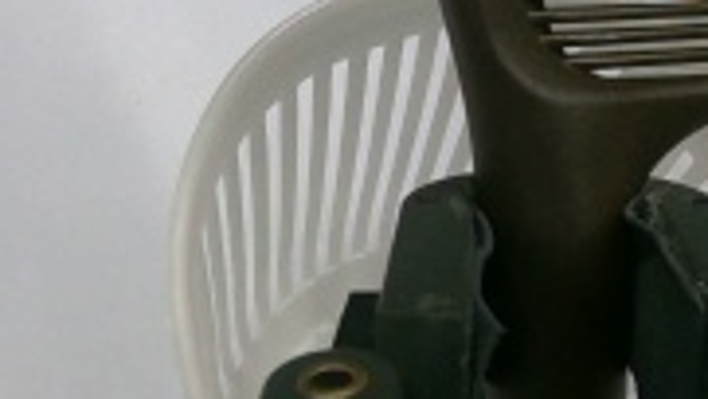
depth from camera for the brown comb at <576, 25>
Answer in mm. Reply in plain English.
From the viewpoint of this photo, the brown comb at <576, 25> is 84 mm away.
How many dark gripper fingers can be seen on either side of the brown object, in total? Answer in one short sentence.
There are two gripper fingers.
Tell me how far into the scene the spot at <357, 275> sits, measured from the camera. Answer in mm. Reply in plain English.
From the viewpoint of this photo, the spot at <357, 275> is 198 mm away.
Roughly how far is the spot at <334, 60> from the spot at <608, 295> in the actual scene in mm? Reply in plain English.
The distance of the spot at <334, 60> from the spot at <608, 295> is about 65 mm.
How far apart, point to point, are the brown comb at <576, 25> and the spot at <592, 123> in mm? Reply in plain English.
The vector from the brown comb at <576, 25> to the spot at <592, 123> has a length of 10 mm.
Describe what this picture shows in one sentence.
A dark gripper is around the handle of a dark brown comb-like object, with a white slotted basket behind it on a pale surface.
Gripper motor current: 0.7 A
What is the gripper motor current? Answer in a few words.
0.7 A
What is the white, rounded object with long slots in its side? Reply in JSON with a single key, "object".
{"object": "basket"}
